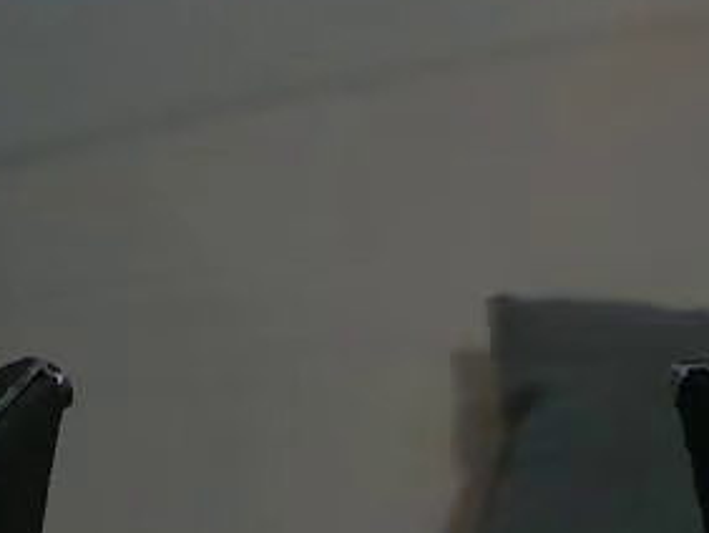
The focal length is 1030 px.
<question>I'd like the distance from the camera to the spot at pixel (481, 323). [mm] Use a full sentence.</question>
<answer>The range from the camera to the spot at pixel (481, 323) is 635 millimeters.</answer>
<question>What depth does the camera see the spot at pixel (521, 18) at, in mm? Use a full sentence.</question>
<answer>The distance from the camera to the spot at pixel (521, 18) is 899 millimeters.</answer>
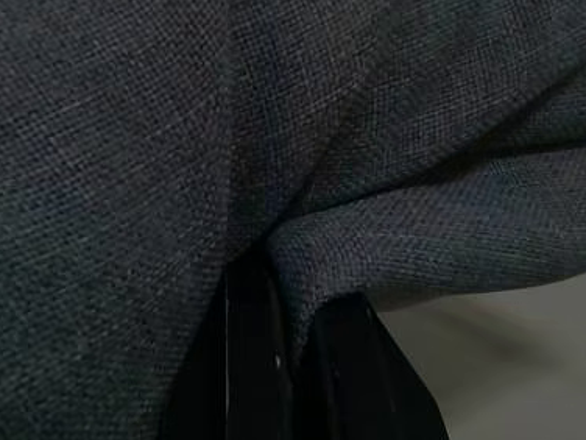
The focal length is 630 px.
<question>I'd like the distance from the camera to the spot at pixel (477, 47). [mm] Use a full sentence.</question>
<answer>The range from the camera to the spot at pixel (477, 47) is 96 millimeters.</answer>
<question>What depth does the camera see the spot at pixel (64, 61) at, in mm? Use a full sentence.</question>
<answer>The distance from the camera to the spot at pixel (64, 61) is 64 millimeters.</answer>
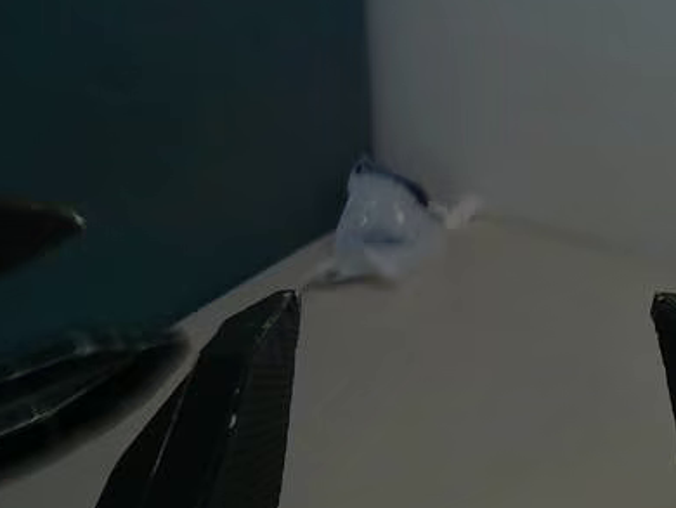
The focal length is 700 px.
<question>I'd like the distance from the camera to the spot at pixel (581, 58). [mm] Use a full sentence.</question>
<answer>The range from the camera to the spot at pixel (581, 58) is 807 millimeters.</answer>
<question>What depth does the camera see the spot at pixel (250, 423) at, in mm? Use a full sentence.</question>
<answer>The distance from the camera to the spot at pixel (250, 423) is 85 millimeters.</answer>
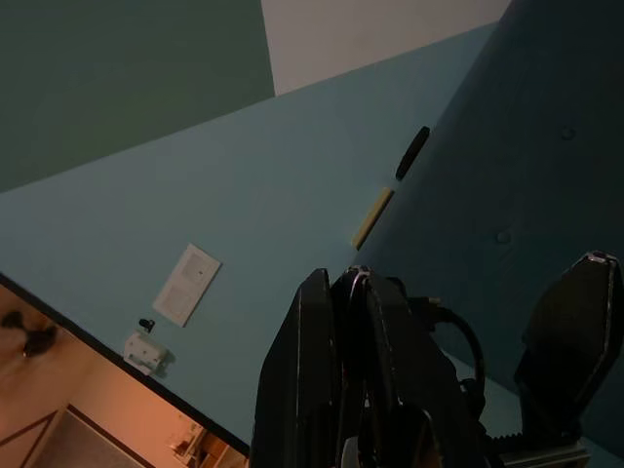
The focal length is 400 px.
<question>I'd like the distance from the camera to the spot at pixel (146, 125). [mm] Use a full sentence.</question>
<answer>The range from the camera to the spot at pixel (146, 125) is 918 millimeters.</answer>
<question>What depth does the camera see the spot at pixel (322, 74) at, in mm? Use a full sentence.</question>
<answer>The distance from the camera to the spot at pixel (322, 74) is 863 millimeters.</answer>
